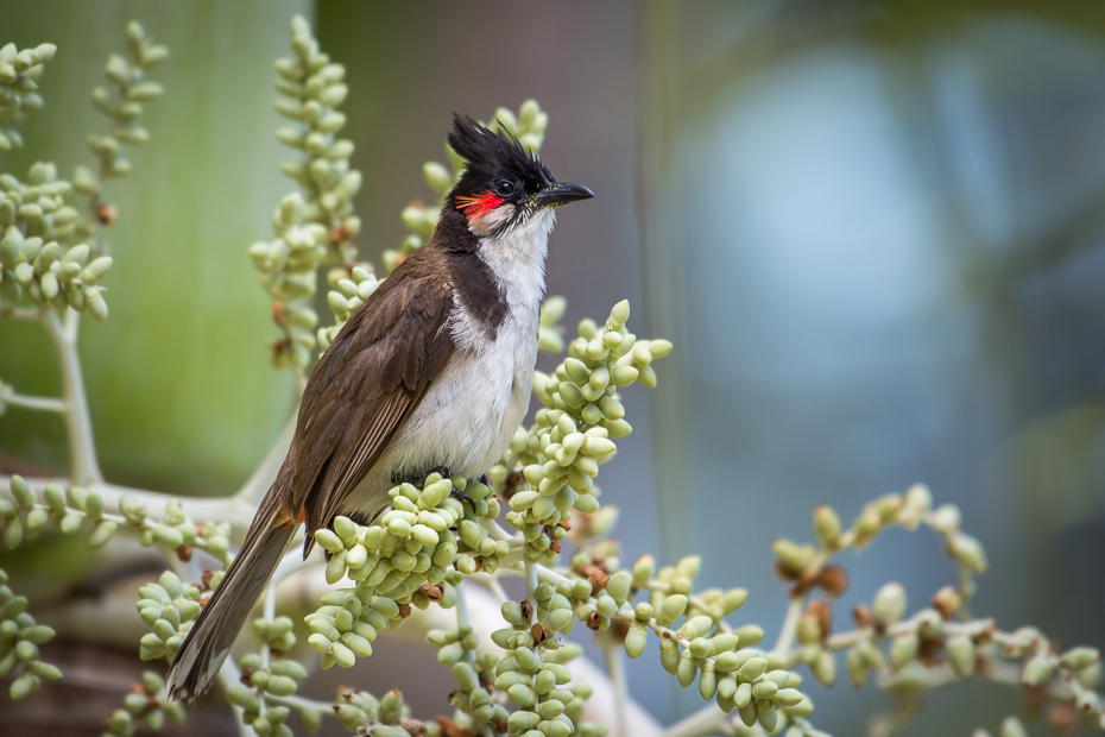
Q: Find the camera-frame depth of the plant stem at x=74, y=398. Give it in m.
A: 0.322 m from the camera.
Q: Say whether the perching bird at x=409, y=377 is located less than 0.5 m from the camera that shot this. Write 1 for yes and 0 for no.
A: 1
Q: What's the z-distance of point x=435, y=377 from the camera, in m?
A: The depth is 0.324 m.
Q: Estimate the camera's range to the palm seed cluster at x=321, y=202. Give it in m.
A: Roughly 0.335 m.
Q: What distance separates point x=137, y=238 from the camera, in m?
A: Depth: 0.387 m.
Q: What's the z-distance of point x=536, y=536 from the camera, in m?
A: Close to 0.270 m.
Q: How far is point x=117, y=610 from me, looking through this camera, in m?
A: Maybe 0.368 m.
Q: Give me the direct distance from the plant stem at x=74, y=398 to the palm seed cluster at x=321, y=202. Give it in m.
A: Best guess: 0.088 m.
